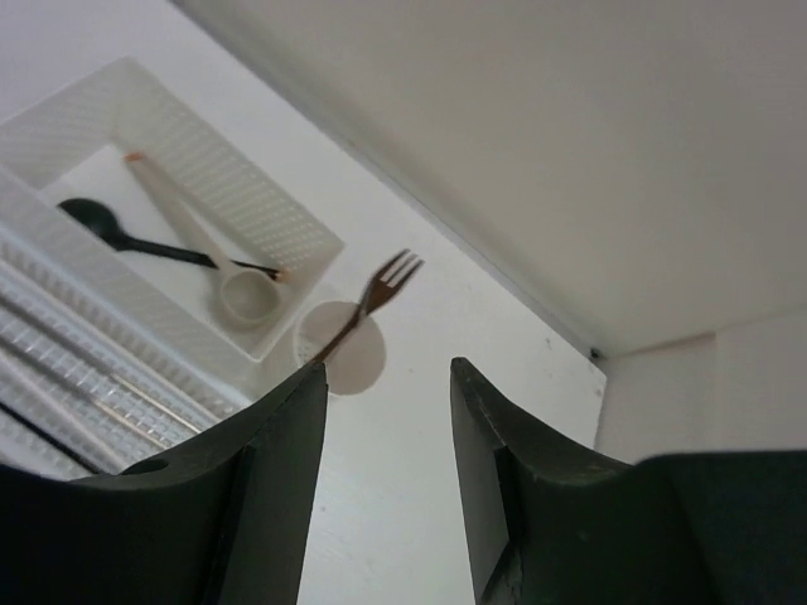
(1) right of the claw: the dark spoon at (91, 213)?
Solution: No.
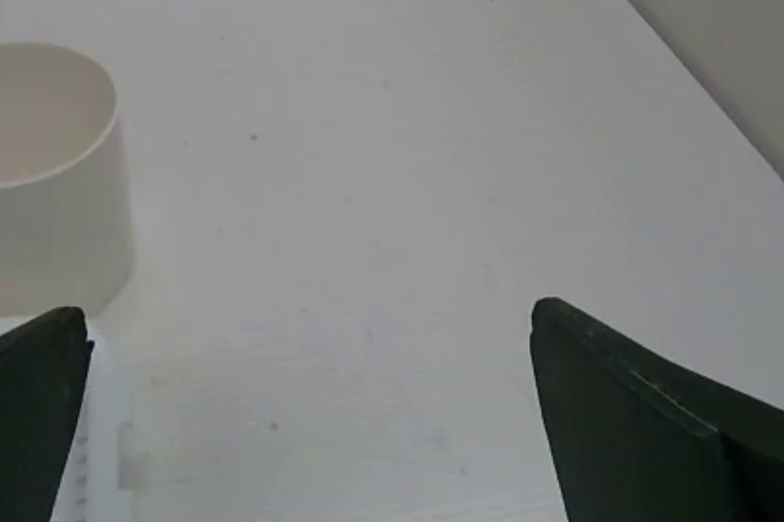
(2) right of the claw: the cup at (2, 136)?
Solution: No.
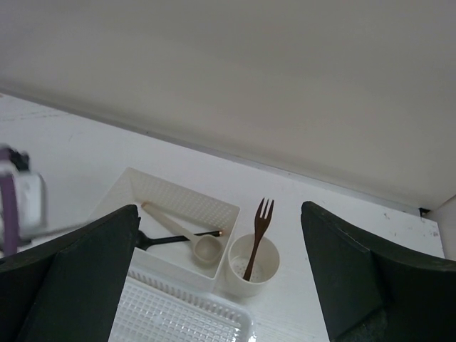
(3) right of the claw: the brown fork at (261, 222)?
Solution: Yes.
